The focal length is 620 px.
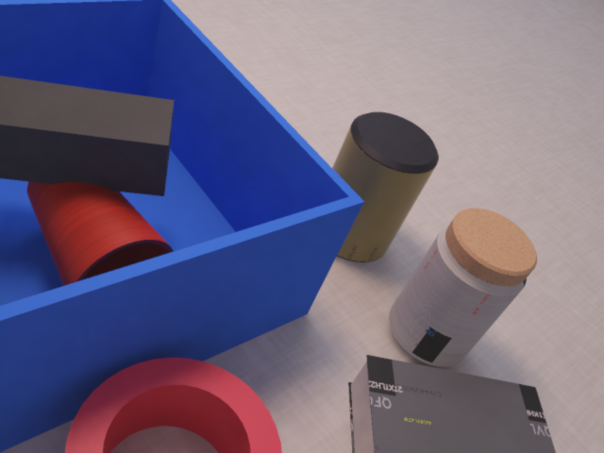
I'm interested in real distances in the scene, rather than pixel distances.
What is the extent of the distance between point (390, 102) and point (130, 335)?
1.662 feet

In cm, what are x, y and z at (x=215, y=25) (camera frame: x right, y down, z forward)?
(-10.5, -24.6, 75.5)

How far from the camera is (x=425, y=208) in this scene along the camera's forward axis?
0.62 metres

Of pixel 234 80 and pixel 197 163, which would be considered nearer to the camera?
pixel 234 80

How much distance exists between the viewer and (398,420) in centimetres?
38.7

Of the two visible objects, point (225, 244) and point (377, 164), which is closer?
point (225, 244)

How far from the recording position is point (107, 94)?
1.312 ft

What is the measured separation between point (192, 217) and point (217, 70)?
120mm

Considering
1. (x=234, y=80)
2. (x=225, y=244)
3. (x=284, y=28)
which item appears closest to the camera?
(x=225, y=244)

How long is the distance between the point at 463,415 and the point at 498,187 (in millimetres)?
348

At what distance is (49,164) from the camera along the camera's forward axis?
392 mm

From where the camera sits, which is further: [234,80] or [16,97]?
[234,80]

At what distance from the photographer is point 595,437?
47.4cm

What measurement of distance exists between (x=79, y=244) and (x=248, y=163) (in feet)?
0.48

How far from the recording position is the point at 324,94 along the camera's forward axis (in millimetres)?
715

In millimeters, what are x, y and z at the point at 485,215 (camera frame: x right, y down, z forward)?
(130, -8, 438)

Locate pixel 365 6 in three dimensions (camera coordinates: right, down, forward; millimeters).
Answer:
(97, -335, 941)

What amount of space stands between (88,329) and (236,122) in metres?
0.21

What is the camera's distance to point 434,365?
46.8 cm

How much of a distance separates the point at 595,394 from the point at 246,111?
0.36 meters

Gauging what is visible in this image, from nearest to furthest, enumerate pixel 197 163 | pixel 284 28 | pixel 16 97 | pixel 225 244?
1. pixel 225 244
2. pixel 16 97
3. pixel 197 163
4. pixel 284 28

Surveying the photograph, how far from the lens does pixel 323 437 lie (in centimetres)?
40.4

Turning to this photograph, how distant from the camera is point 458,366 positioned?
1.584ft
